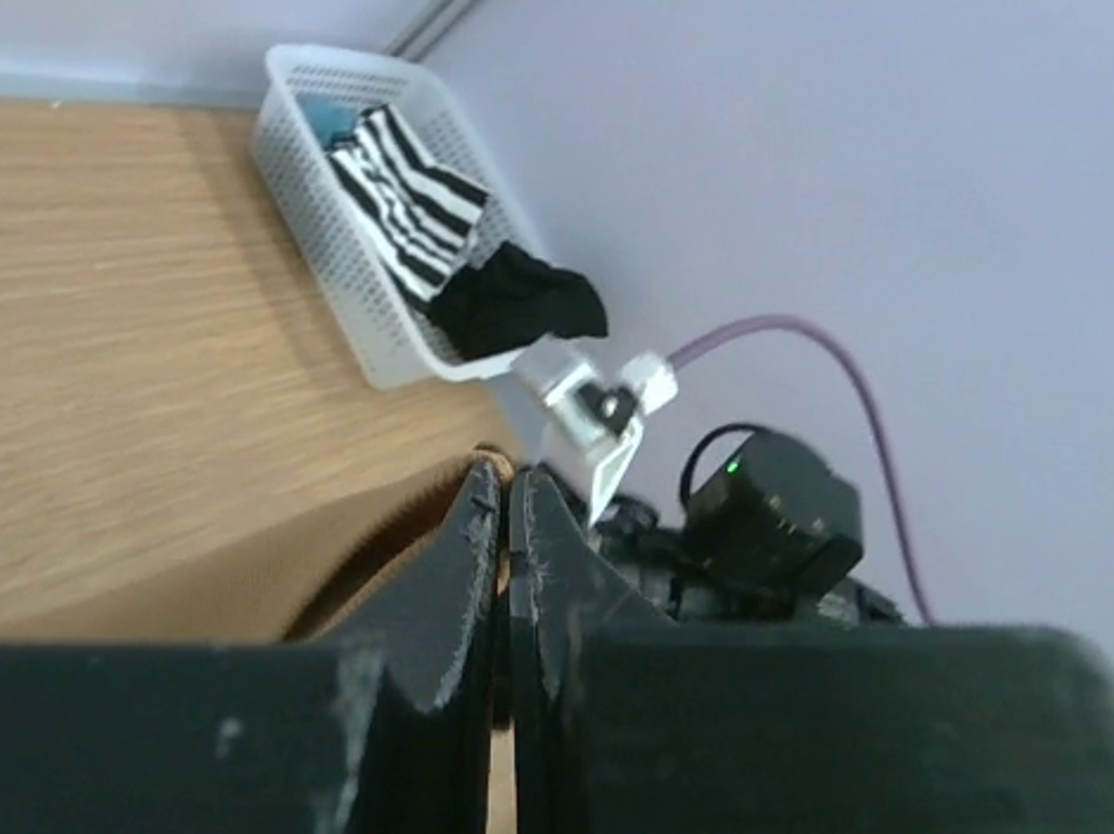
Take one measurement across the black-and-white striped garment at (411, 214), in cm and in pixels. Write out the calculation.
True size ~ 17.0 cm
Endpoints: (336, 147), (463, 261)
Size in the image = sqrt((463 - 336)**2 + (261 - 147)**2) = 171 px
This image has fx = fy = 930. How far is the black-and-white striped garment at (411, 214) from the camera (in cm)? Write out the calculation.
Depth = focal length * true size / size in the image = 930 * 17.0 / 171 = 92.5 cm
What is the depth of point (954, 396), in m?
0.79
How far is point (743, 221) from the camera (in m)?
0.86
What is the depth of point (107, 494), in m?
0.63
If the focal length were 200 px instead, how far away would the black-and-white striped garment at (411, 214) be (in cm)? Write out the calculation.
Depth = focal length * true size / size in the image = 200 * 17.0 / 171 = 19.9 cm
